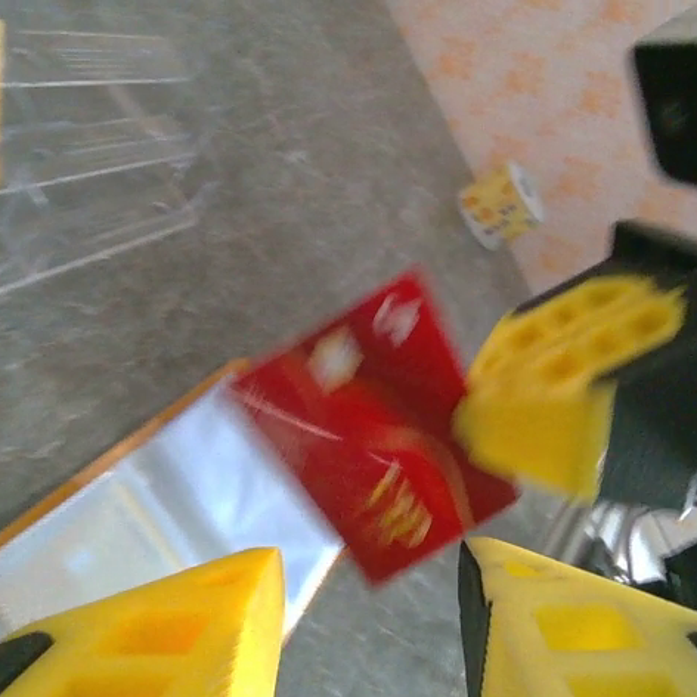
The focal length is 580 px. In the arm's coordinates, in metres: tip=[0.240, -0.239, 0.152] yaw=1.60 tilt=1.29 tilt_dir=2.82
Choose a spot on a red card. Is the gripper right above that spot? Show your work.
Red card: at (371, 428)
Going straight down, the gripper lands at: (6, 673)
Gap right in the image ≈ 0.023 m
Gap up in the image ≈ 0.046 m
Image right, in the arm's axes = (cos(yaw), sin(yaw)) = (cos(1.60), sin(1.60)) = (-0.029, 1.000)
Image up, in the arm's axes = (-sin(yaw), cos(yaw)) = (-1.000, -0.029)
Move = gap right × image right + gap up × image up = 0.023 × (-0.029, 1.000) + 0.046 × (-1.000, -0.029) = (-0.047, 0.022) m
New position = tip + move = (0.240, -0.239) + (-0.047, 0.022) = (0.193, -0.217) m
Distance to move = √((-0.047)² + 0.022²) = 0.052 m
Lined up (within 0.02 m)? 0.052 ≥ 0.02, so no
